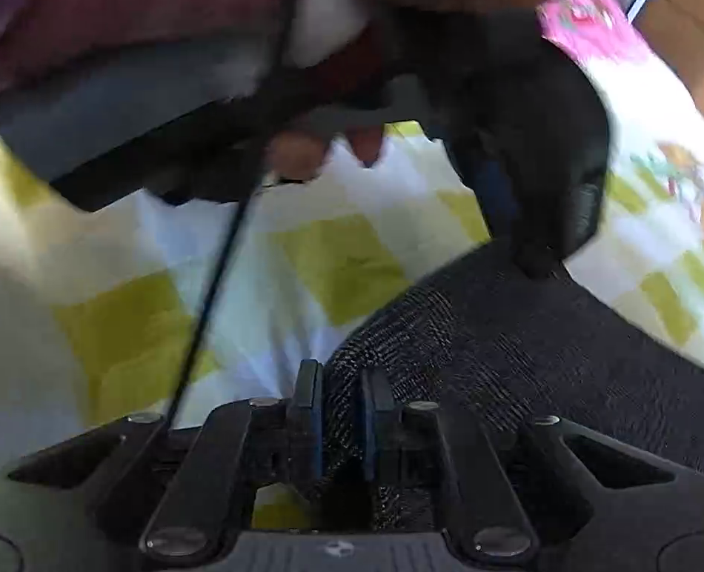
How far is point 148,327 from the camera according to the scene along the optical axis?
197mm

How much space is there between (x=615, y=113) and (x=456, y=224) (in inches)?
21.32

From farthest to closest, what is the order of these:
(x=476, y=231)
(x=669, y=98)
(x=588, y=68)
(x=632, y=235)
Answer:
(x=669, y=98) > (x=588, y=68) > (x=632, y=235) > (x=476, y=231)

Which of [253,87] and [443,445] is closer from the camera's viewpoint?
[443,445]

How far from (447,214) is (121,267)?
17.7cm

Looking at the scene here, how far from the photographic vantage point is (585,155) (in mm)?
162

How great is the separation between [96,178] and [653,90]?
1.128m

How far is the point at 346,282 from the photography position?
243 mm

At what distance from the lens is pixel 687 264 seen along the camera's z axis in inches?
16.55

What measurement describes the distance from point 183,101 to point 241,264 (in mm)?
101

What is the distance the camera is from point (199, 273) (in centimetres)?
22.2

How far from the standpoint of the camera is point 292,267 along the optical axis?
23.8 centimetres

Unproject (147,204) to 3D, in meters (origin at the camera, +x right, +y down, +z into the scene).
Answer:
(-0.091, -0.036, 0.235)

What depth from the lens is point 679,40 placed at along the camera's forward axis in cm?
189.4

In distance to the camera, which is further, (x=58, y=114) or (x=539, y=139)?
(x=539, y=139)

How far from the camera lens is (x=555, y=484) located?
7.1 centimetres

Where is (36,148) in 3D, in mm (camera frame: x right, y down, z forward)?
(-85, -36, 128)
